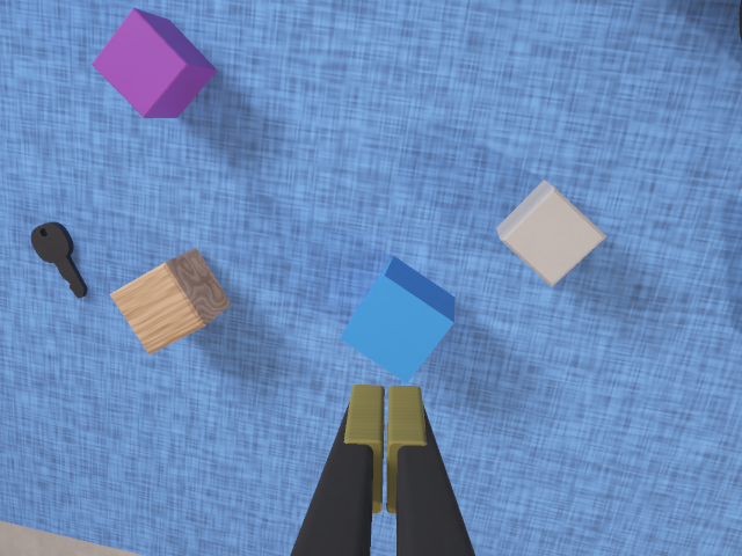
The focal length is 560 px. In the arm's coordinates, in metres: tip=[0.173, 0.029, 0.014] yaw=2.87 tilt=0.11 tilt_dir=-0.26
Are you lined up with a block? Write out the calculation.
Block: at (400, 320)
Where the gripper would land: (409, 321)
Error right in the image ≈ -0.003 m
Error up in the image ≈ 0.000 m
Image right, in the arm's axes = (cos(yaw), sin(yaw)) = (cos(2.87), sin(2.87)) = (-0.963, 0.268)
Image up, in the arm's axes = (-sin(yaw), cos(yaw)) = (-0.268, -0.963)
Move = error right × image right + error up × image up = -0.003 × (-0.963, 0.268) + 0.000 × (-0.268, -0.963) = (0.003, -0.001) m
Target = tip + move = (0.173, 0.029) + (0.003, -0.001) = (0.176, 0.028) m
Distance to move = √(0.003² + (-0.001)²) = 0.003 m
Lined up (within 0.02 m)? 0.003 < 0.02, so yes
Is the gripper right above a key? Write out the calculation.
Key: at (58, 254)
Where the gripper would land: (409, 321)
Error right in the image ≈ -0.175 m
Error up in the image ≈ 0.013 m
Image right, in the arm's axes = (cos(yaw), sin(yaw)) = (cos(2.87), sin(2.87)) = (-0.963, 0.268)
Image up, in the arm's axes = (-sin(yaw), cos(yaw)) = (-0.268, -0.963)
Move = error right × image right + error up × image up = -0.175 × (-0.963, 0.268) + 0.013 × (-0.268, -0.963) = (0.165, -0.059) m
Target = tip + move = (0.173, 0.029) + (0.165, -0.059) = (0.338, -0.030) m
Distance to move = √(0.165² + (-0.059)²) = 0.175 m
Lined up (within 0.02 m)? 0.175 ≥ 0.02, so no
